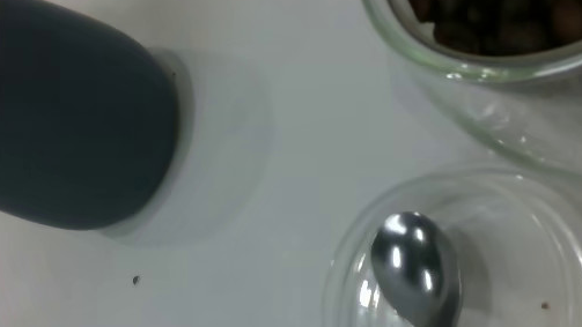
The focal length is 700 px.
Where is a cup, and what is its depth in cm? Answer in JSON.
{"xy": [46, 116], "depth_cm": 26.7}
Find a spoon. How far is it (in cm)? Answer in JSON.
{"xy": [414, 258], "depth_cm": 20.6}
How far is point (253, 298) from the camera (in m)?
0.27
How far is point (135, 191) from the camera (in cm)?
30.8
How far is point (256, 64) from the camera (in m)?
0.29
